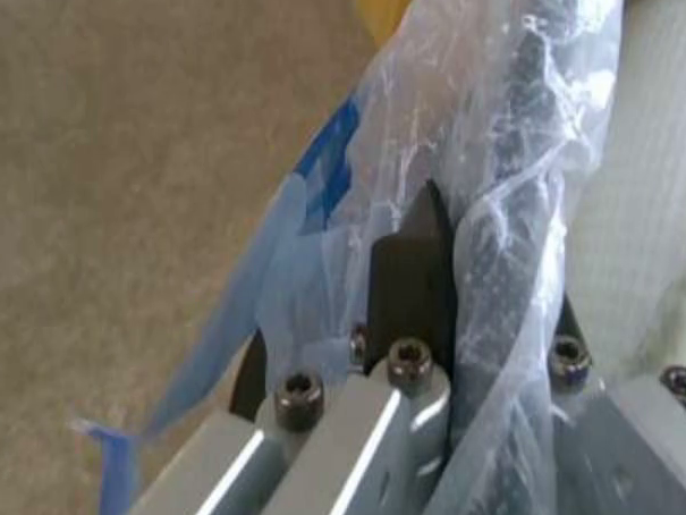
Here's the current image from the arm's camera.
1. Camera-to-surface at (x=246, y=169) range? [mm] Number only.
573
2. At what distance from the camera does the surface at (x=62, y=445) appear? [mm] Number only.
420
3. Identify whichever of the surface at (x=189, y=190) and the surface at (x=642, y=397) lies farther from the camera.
surface at (x=189, y=190)
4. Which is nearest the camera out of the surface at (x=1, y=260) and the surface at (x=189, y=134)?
surface at (x=1, y=260)
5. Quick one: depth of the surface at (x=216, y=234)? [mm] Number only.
529
